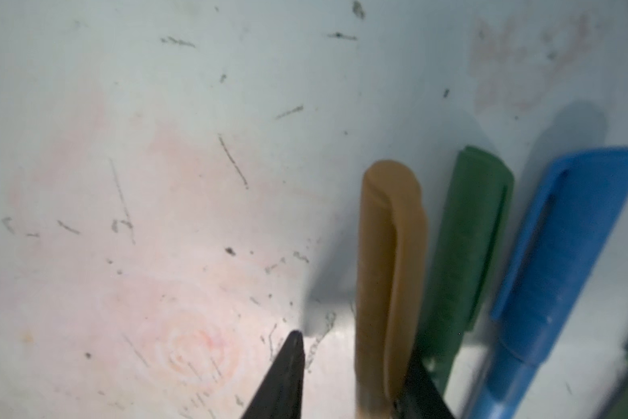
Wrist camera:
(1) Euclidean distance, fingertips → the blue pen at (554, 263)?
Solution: about 69 millimeters
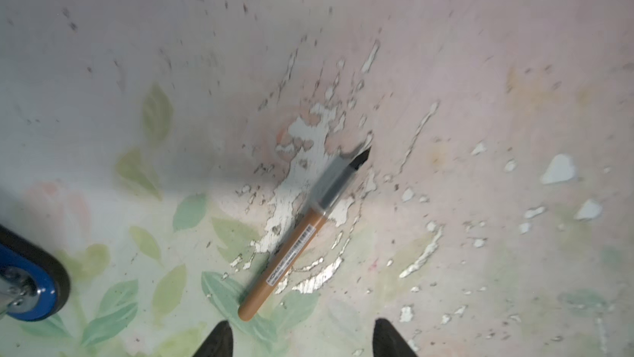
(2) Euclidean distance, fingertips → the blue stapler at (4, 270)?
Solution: about 181 millimeters
